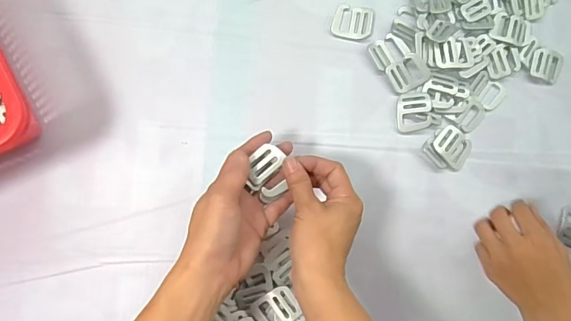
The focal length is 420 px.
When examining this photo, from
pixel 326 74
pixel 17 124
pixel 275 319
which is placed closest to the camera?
pixel 17 124

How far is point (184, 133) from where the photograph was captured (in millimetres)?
463

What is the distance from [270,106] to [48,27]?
0.798 ft

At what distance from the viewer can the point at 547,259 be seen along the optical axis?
39.8 centimetres

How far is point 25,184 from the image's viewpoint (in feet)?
1.43

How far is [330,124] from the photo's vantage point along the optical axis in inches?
19.10

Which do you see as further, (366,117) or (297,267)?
(366,117)

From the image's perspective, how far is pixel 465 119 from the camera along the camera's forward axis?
1.648 feet

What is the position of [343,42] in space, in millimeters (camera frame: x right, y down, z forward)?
(68, -138, 493)

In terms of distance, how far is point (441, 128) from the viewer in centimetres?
49.8

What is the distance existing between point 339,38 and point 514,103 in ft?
0.77

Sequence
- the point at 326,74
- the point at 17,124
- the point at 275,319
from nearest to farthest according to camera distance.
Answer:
the point at 17,124 → the point at 275,319 → the point at 326,74

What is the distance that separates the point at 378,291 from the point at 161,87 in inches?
12.90

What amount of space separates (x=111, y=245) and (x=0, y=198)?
0.378 feet

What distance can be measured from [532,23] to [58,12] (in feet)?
1.81

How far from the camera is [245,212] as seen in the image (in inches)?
14.76

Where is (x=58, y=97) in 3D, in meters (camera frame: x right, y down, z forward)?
(-0.236, -0.066, 0.450)

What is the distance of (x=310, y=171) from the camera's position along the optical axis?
0.39 m

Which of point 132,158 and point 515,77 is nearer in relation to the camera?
point 132,158

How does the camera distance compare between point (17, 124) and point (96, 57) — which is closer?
point (17, 124)

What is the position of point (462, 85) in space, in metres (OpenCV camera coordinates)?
(0.212, -0.090, 0.498)

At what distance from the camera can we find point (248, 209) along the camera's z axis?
1.242 ft

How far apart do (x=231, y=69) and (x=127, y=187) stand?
0.17 metres
